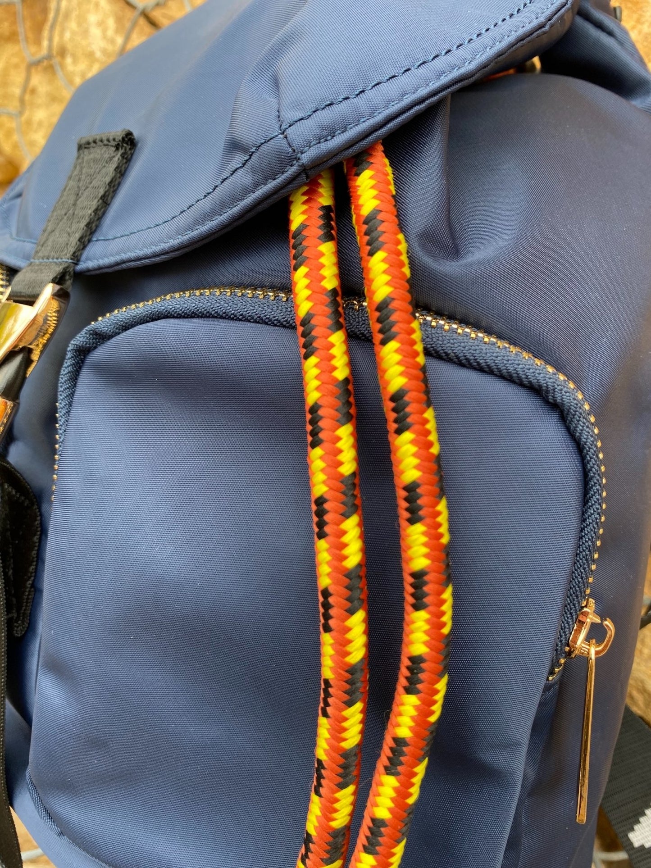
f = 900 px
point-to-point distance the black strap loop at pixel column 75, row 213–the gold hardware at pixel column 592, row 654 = 21.3 cm
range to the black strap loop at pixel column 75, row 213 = 29.9 cm
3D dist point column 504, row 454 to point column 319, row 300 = 6.3 cm
